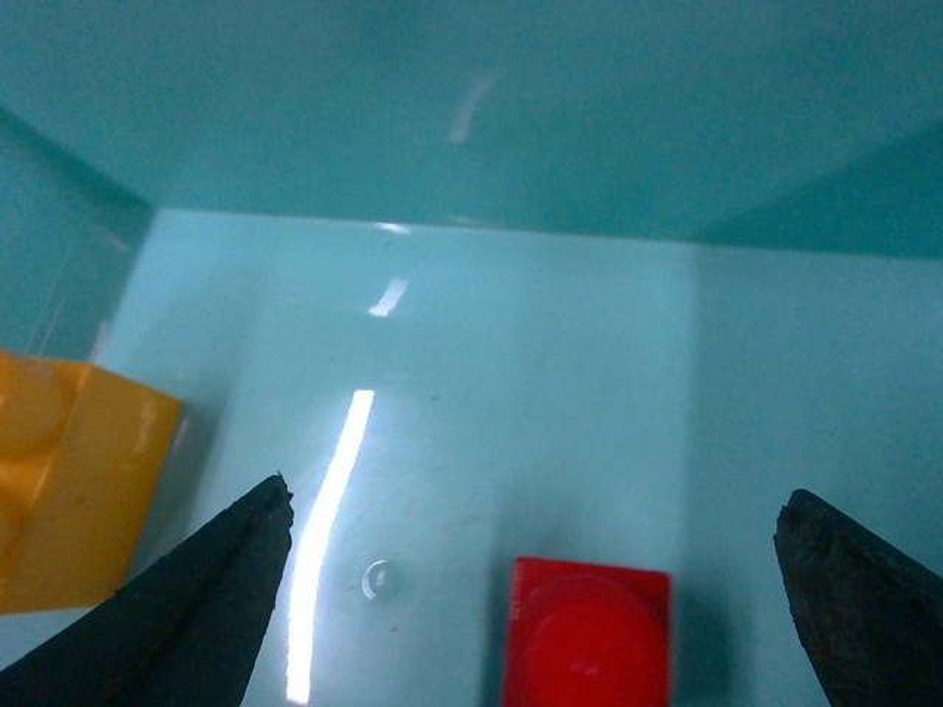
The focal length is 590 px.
Q: whats the distance gripper tips -> the red block at pixel (588,632)
[a] 1.1 cm
[b] 4.5 cm
[c] 2.2 cm
[d] 9.2 cm
A: [c]
